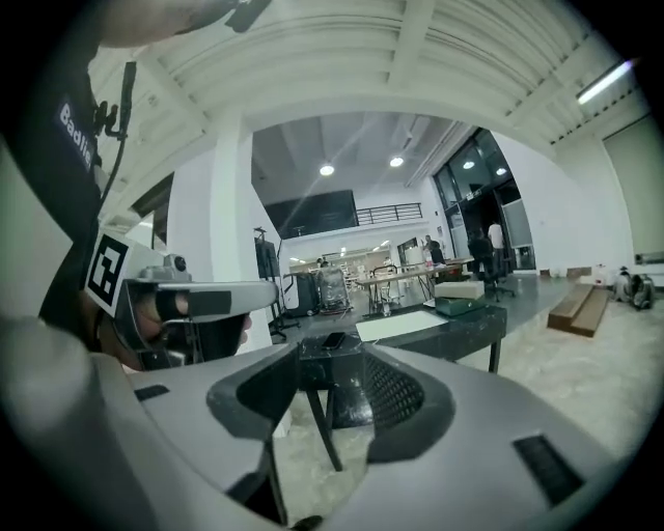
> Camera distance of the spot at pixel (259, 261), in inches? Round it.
88 in
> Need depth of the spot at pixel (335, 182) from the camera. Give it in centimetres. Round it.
614 cm
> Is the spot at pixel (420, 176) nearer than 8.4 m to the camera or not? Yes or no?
yes
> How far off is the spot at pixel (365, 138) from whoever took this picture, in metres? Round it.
4.19 m
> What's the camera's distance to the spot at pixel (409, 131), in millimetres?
3724 mm
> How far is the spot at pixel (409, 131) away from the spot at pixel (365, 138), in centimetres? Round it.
143 cm
